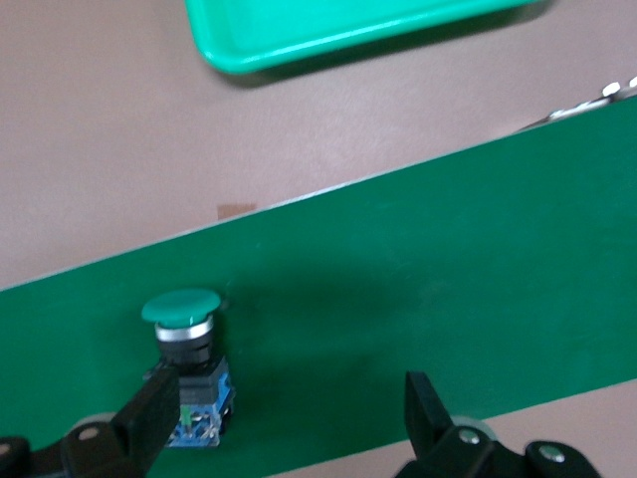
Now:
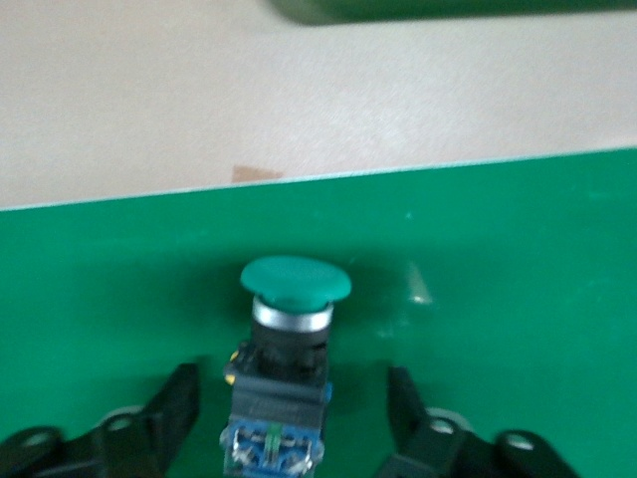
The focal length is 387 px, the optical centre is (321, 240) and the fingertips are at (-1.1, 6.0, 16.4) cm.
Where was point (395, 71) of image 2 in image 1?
[326, 109]
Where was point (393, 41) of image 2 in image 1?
[319, 87]
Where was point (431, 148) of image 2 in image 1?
[365, 162]
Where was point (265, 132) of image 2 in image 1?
[236, 175]
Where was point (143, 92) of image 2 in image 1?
[137, 163]
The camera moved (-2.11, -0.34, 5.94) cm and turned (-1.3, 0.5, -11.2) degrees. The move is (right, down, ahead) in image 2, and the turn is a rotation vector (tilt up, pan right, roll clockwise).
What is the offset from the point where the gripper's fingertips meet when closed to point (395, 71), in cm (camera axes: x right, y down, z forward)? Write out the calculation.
Match in image 1: (326, 109)
Lens distortion: small
With the camera's turn undone = (326, 109) rotated by (1.3, -0.5, 11.2) degrees = (349, 102)
Shift in x = 349 - 395 = -46 px
Pixels from centre = 349 - 321 = 28 px
Depth = (focal length × move right - pixels from centre × move ahead) / shift = (387 × (-2.11) - 28 × 5.94) / (-46) = (-816.57 - 166.32) / (-46) = -982.89 / (-46) = 21.4 cm
Right of the camera ≈ 4.2 cm
Down from the camera ≈ -9.5 cm
From the fingertips = (right, down, depth) - fingertips = (4.2, -9.5, 21.4) - (-1.1, 6.0, 16.4) = (5.3, -15.5, 5.0) cm
Between the fingers? no
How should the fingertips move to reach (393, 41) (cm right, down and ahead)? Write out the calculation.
Match in image 1: (319, 87)
Lens distortion: small
With the camera's turn undone = (319, 87) rotated by (1.3, -0.5, 11.2) degrees = (346, 79)
Shift in x = 346 - 393 = -47 px
Pixels from centre = 346 - 321 = 25 px
Depth = (focal length × move right - pixels from centre × move ahead) / shift = (387 × (-2.11) - 25 × 5.94) / (-47) = (-816.57 - 148.5) / (-47) = -965.07 / (-47) = 20.5 cm
Right of the camera ≈ 3.9 cm
Down from the camera ≈ -10.7 cm
From the fingertips = (right, down, depth) - fingertips = (3.9, -10.7, 20.5) - (-1.1, 6.0, 16.4) = (5.0, -16.7, 4.1) cm
Between the fingers? no
